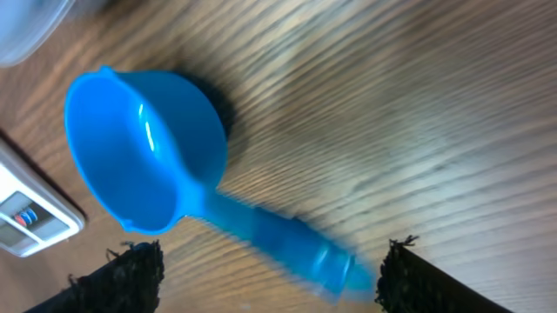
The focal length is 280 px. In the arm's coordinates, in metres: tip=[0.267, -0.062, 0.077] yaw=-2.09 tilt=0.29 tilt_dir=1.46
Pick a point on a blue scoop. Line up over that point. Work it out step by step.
Blue scoop: pixel (145, 131)
Going straight down, the gripper lands at: (315, 142)
Offset right in the picture ≈ -0.103 m
Offset up in the picture ≈ 0.001 m
Picture right, in the arm's axes = (cos(yaw), sin(yaw)) = (cos(-2.09), sin(-2.09)) = (-0.496, -0.868)
Picture up, in the arm's axes = (-sin(yaw), cos(yaw)) = (0.868, -0.496)
Move = offset right × picture right + offset up × picture up = -0.103 × (-0.496, -0.868) + 0.001 × (0.868, -0.496) = (0.052, 0.089) m
New position = tip + move = (0.267, -0.062) + (0.052, 0.089) = (0.319, 0.027) m
Length of the move = √(0.052² + 0.089²) = 0.103 m
Lined up already (within 0.02 m)? 0.103 ≥ 0.02, so no
